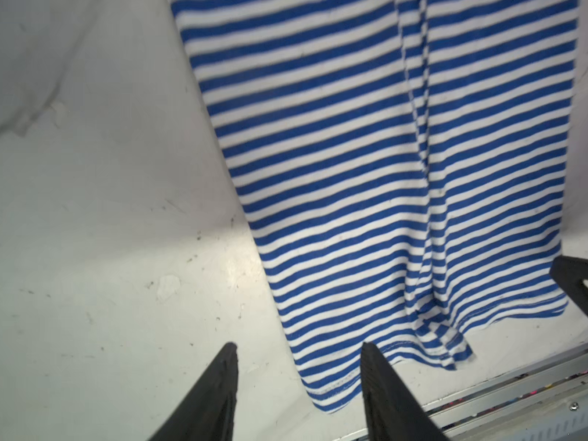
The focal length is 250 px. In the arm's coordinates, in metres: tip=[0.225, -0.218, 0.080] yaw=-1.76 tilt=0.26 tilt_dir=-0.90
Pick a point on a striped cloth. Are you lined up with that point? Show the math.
Striped cloth: at (390, 112)
Spot straight below the gripper: (282, 275)
Gap right in the picture ≈ 0.061 m
Gap up in the picture ≈ 0.090 m
Picture right, in the arm's axes = (cos(yaw), sin(yaw)) = (cos(-1.76), sin(-1.76)) = (-0.188, -0.982)
Picture up, in the arm's axes = (-sin(yaw), cos(yaw)) = (0.982, -0.188)
Move = gap right × picture right + gap up × picture up = 0.061 × (-0.188, -0.982) + 0.090 × (0.982, -0.188) = (0.077, -0.077) m
Goal = tip + move = (0.225, -0.218) + (0.077, -0.077) = (0.302, -0.295) m
Length of the move = √(0.077² + (-0.077)²) = 0.109 m
Lined up (within 0.02 m)? 0.109 ≥ 0.02, so no
